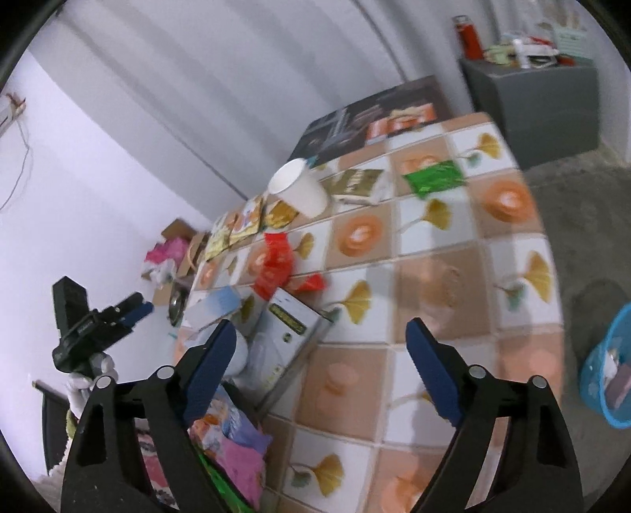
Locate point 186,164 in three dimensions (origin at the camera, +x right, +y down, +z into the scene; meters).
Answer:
(-0.717, -0.505, 1.066)

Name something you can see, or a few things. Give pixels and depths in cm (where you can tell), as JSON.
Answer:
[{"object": "grey cabinet", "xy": [552, 106]}, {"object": "worktop", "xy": [453, 276], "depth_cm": 21.1}]

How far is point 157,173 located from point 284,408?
1.173 m

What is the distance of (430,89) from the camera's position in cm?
52.0

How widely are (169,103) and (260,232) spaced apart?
101.9cm

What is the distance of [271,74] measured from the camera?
0.786 m

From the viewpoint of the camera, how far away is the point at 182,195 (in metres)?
1.046

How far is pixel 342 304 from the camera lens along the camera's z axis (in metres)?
0.272

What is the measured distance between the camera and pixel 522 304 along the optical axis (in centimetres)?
15.3

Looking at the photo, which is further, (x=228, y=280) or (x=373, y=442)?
(x=228, y=280)

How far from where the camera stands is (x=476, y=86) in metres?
0.574

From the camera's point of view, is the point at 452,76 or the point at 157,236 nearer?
the point at 452,76

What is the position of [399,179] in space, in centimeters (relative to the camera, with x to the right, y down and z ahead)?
(11.2, -11.6, 32.4)

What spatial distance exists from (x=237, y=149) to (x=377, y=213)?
42.44 inches

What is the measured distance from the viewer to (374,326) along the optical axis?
234 mm

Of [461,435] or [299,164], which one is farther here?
[299,164]

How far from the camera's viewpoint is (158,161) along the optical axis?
36.29 inches

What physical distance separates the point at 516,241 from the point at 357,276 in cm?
18.4
